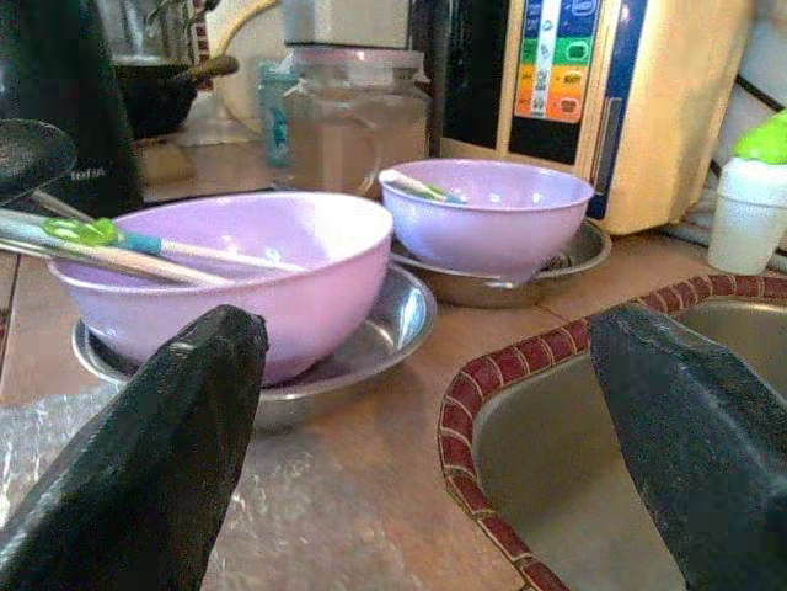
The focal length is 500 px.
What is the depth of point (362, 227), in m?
0.261
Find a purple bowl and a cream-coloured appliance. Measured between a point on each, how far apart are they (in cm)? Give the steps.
Purple bowl: at (335, 234), depth ≈ 27.1 cm
Cream-coloured appliance: at (605, 91), depth ≈ 34.5 cm
Difference in the image plane ≈ 21.1 cm
Depth difference = 34.5 − 27.1 = 7.4 cm
Straight-line distance = √(difference in the image plane² + depth difference²) = √(21.1² + 7.4²) = 22.4 cm
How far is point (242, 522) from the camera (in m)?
0.164
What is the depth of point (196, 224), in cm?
26.5
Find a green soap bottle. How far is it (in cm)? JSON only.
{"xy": [58, 80], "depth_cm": 35.4}
